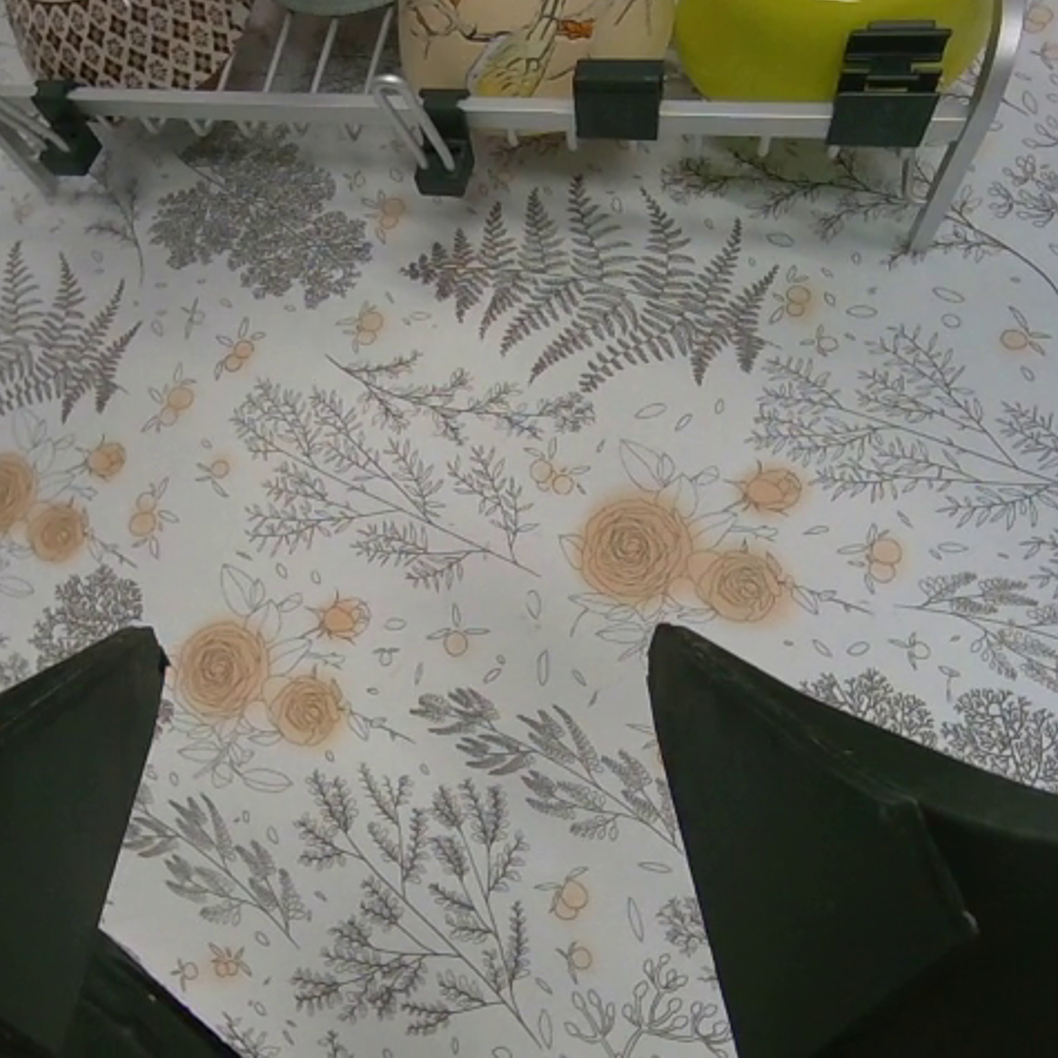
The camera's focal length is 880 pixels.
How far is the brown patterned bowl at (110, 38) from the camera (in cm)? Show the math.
True span ≈ 9.7 cm
Edge pixels: (16, 38), (239, 38)
Span in the image = 239 − 16 = 223 px
Depth = focal length × true span / span in the image = 880 × 9.7 / 223 = 38.3 cm
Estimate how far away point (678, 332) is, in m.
0.355
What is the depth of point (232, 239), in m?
0.421
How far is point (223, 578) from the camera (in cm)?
36.9
